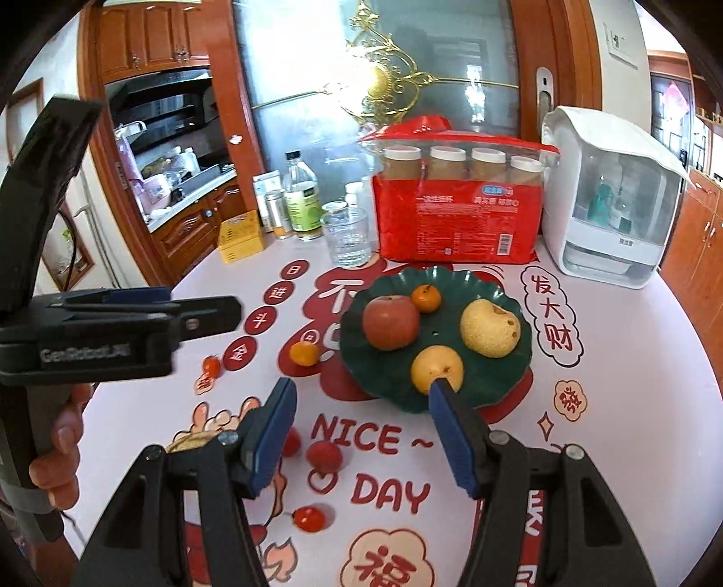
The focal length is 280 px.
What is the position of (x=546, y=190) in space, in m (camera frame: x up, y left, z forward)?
(0.224, -0.342, 0.394)

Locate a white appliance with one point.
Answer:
(610, 203)

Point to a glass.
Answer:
(346, 242)

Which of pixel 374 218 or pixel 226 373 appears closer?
pixel 226 373

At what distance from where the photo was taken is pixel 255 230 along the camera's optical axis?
1.848ft

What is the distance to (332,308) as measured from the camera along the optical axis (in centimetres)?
41.0

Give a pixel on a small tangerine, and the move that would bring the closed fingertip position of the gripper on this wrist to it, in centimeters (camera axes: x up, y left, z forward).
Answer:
[426,298], offset (5.2, -8.1, 22.0)

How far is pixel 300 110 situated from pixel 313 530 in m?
0.72

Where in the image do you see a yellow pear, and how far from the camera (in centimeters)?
[489, 328], 27.1 centimeters

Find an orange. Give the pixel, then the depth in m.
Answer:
(436, 369), 0.251 m

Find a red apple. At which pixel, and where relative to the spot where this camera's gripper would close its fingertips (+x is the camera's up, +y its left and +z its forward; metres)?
(391,322), offset (0.024, -0.031, 0.173)

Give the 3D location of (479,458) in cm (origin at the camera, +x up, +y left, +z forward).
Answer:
(-4.4, -3.4, 6.8)

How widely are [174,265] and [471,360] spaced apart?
1445 mm

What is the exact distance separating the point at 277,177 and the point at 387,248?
0.35m

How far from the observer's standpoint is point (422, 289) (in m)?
0.35

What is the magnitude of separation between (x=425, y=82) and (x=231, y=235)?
1.762ft

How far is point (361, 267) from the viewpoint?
481 millimetres

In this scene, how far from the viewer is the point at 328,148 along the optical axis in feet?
1.80

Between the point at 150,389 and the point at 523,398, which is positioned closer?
the point at 523,398

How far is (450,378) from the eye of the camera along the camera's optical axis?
0.810 feet

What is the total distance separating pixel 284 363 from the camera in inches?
13.47

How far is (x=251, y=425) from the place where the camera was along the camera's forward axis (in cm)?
8.2

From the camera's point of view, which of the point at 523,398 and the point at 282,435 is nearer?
the point at 282,435
